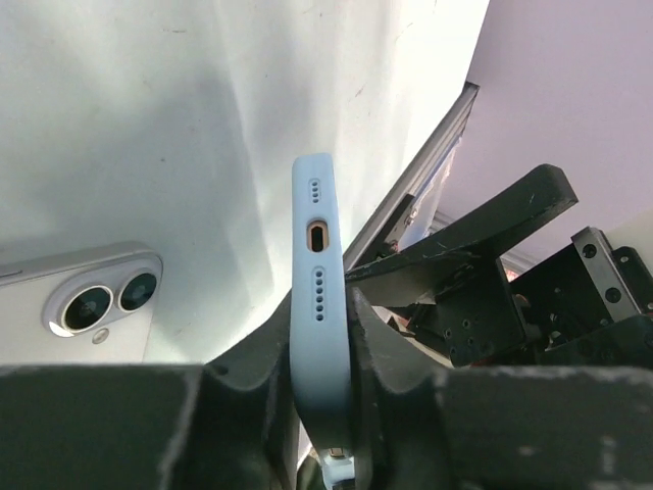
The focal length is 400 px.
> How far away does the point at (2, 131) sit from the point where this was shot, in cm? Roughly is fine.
8 centimeters
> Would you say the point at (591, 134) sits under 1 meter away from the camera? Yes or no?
yes
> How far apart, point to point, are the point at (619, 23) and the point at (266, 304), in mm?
473 millimeters
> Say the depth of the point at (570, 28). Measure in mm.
445 millimeters
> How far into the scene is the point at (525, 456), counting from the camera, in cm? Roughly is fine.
3 centimeters
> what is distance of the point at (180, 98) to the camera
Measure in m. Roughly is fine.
0.12 meters
